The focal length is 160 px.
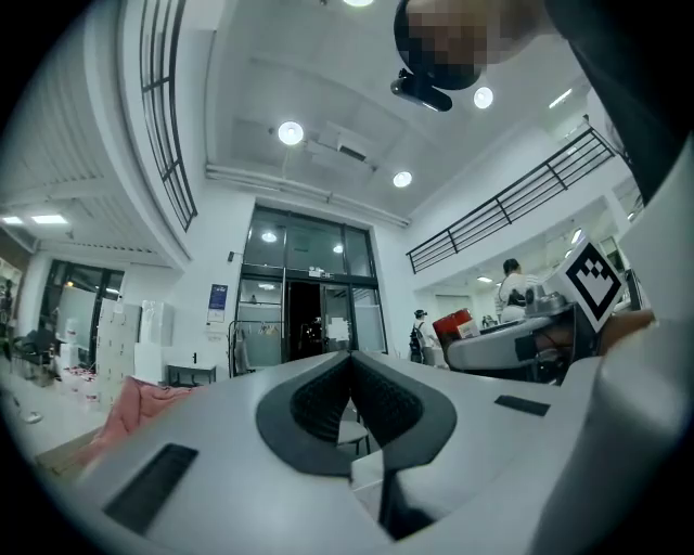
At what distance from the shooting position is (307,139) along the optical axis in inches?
137.74

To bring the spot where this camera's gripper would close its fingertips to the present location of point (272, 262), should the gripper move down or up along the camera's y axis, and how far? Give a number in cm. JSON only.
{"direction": "up", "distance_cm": 29.3}

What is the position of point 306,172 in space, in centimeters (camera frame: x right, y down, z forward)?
(-122.3, -299.3, 435.7)

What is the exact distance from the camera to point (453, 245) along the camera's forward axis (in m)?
4.06

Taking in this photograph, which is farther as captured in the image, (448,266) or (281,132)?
(448,266)

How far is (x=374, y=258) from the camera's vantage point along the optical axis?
5093mm

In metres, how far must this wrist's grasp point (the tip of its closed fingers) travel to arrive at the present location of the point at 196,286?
3.56

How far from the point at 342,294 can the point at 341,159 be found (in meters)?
3.46

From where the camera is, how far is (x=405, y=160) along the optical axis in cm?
430.1

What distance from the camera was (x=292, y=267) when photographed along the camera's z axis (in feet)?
12.51

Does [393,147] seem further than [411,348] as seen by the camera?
Yes

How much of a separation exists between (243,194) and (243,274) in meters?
2.04

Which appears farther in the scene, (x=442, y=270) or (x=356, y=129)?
(x=442, y=270)

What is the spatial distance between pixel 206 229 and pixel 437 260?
19.541 feet

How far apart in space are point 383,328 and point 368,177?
184.45 inches

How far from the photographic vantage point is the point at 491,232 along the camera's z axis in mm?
3154

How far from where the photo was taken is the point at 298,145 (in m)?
3.57

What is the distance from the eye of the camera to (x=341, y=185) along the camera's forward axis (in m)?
5.01

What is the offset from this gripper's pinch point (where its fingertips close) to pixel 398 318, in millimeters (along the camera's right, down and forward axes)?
(1426, 1215, 4290)

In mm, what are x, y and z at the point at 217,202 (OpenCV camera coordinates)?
(-3012, -1650, 3030)

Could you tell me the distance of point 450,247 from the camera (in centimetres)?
416.8

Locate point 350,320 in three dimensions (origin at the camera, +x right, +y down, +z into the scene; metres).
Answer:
(0.084, 1.194, 4.037)

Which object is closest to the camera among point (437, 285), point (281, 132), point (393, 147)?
point (281, 132)

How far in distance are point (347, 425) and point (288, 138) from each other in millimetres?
4685

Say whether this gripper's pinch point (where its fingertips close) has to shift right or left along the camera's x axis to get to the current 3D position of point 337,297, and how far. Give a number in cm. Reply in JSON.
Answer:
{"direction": "left", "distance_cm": 25.3}

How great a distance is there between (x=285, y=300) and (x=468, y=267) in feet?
14.85

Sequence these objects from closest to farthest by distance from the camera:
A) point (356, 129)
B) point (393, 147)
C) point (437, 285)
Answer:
point (356, 129)
point (393, 147)
point (437, 285)
